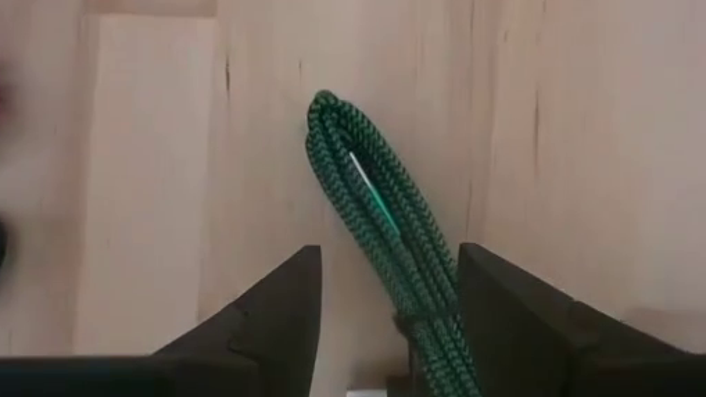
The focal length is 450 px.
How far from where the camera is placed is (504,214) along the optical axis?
142mm

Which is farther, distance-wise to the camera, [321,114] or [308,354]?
[321,114]

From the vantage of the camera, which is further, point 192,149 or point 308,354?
point 192,149

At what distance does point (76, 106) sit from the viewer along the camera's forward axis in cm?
14.8

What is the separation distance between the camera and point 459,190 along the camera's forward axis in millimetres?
143

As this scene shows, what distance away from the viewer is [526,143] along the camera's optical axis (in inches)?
5.55

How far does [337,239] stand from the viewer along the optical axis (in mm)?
145

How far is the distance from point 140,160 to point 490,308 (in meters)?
0.119

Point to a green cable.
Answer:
(389,217)

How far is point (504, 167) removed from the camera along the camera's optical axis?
142mm

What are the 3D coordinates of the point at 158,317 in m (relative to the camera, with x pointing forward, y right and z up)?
(0.149, -0.064, -0.039)

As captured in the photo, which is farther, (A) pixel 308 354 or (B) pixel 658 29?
(B) pixel 658 29

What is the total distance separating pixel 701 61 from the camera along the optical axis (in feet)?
0.451

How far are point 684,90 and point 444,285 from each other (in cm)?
9.7

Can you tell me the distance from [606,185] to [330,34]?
99 mm

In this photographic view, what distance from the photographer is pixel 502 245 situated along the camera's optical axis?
0.143m

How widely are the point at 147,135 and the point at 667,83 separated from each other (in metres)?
0.166

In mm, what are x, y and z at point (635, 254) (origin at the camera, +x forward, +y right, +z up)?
(141, 88, -18)
